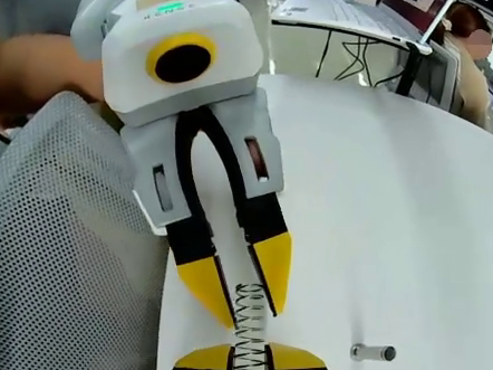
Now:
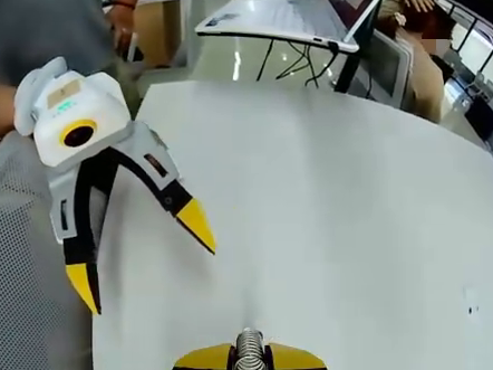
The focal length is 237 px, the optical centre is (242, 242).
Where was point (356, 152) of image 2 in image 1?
[434, 157]
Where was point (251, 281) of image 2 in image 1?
[361, 289]
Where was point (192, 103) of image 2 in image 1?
[268, 95]
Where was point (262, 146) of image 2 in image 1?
[352, 145]
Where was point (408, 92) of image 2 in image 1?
[456, 99]
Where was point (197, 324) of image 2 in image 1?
[303, 341]
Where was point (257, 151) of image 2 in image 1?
[348, 149]
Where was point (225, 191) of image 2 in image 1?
[324, 189]
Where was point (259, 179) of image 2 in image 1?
[356, 178]
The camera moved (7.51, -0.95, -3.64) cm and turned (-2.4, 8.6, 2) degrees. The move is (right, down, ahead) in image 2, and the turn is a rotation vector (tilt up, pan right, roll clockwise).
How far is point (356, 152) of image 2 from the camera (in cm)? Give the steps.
In image 1: (434, 157)
Lens distortion: too large to triangulate
Estimated depth ~ 35.2 cm
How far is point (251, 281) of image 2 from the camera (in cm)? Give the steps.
In image 1: (361, 289)
Lens distortion: too large to triangulate
Estimated depth ~ 26.1 cm
